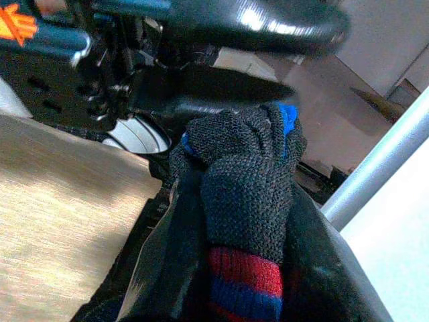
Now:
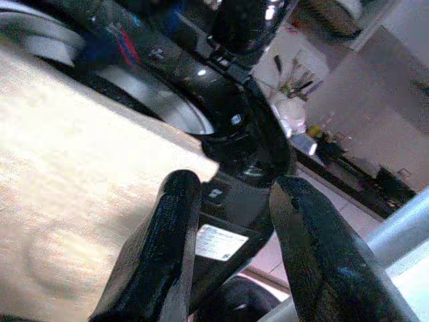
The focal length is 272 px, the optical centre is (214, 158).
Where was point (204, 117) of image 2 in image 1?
[157, 136]
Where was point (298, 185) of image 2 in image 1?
on the gripper
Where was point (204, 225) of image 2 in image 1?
hidden
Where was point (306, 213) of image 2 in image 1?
on the gripper
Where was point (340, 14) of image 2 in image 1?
hidden
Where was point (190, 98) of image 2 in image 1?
[144, 119]
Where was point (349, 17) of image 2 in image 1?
hidden
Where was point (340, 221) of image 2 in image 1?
on the gripper
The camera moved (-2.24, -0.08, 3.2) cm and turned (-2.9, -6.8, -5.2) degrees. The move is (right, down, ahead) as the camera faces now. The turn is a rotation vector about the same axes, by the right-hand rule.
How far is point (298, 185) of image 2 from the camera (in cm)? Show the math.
Match in image 1: it moves with the camera, so can't triangulate
Depth by eye ≈ 8.8 cm
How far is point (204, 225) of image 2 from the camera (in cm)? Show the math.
Match in image 1: hidden, so can't triangulate
Depth by eye ≈ 32.7 cm
